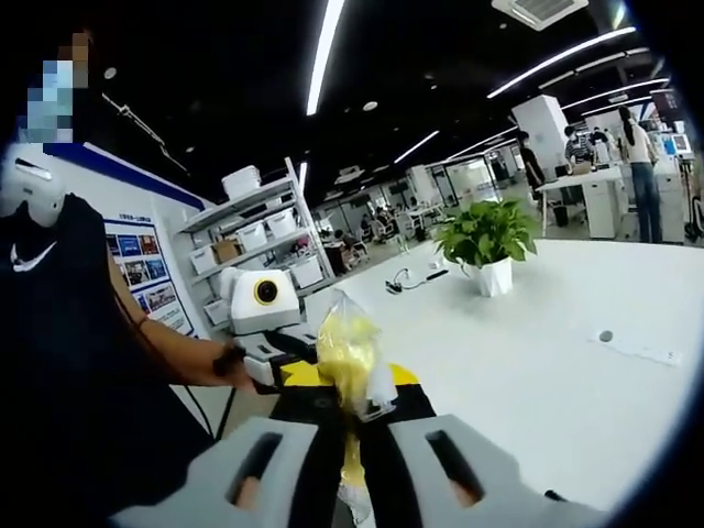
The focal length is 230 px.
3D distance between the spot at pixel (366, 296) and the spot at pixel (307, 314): 0.37 metres
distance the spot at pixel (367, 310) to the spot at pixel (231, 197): 2.05 metres
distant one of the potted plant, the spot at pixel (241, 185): the spot at pixel (241, 185)
